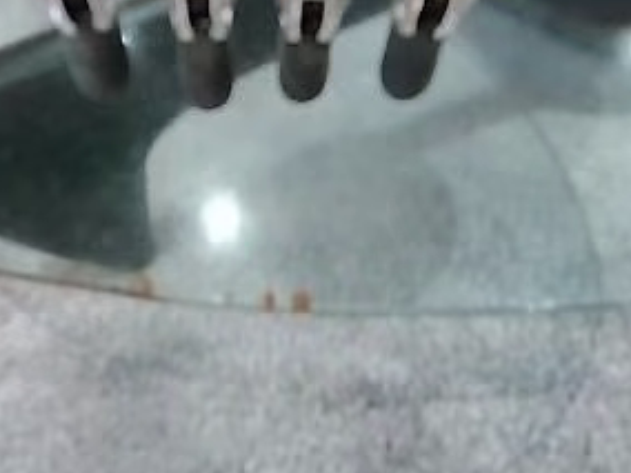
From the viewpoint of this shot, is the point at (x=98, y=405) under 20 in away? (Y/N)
N
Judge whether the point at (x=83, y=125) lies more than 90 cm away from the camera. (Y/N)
N
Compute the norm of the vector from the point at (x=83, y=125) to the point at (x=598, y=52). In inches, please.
11.4 in
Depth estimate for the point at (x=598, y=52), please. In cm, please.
37.4 cm
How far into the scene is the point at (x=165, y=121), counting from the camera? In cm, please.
40.0 cm
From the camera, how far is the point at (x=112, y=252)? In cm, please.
38.2 cm
